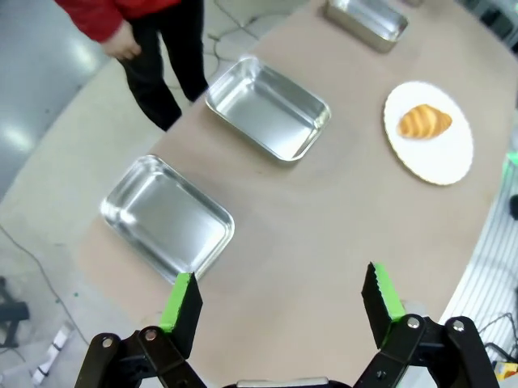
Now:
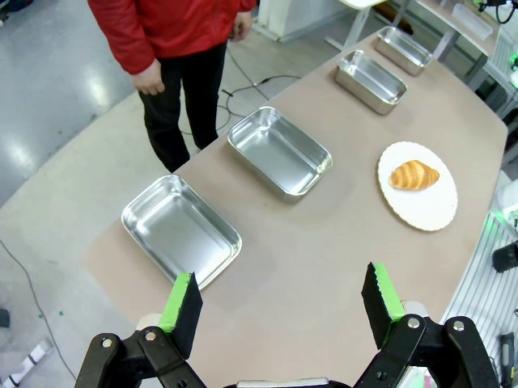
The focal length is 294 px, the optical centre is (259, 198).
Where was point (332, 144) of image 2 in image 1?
[329, 91]
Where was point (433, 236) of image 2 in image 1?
[448, 190]
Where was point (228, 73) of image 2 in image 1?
[211, 17]
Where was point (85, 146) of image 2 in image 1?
[74, 120]
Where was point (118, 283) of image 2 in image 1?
[112, 280]
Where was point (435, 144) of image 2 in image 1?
[445, 83]
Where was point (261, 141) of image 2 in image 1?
[248, 96]
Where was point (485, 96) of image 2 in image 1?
[489, 22]
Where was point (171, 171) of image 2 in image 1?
[165, 130]
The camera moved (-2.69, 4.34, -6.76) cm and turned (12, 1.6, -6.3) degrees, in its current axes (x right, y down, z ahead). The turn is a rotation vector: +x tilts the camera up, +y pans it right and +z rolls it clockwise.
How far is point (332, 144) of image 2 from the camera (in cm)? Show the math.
In image 1: (329, 91)
Lens distortion: too large to triangulate
Estimated depth: about 62.3 cm
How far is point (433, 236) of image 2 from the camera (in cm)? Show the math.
In image 1: (448, 190)
Lens distortion: too large to triangulate
Estimated depth: about 56.2 cm
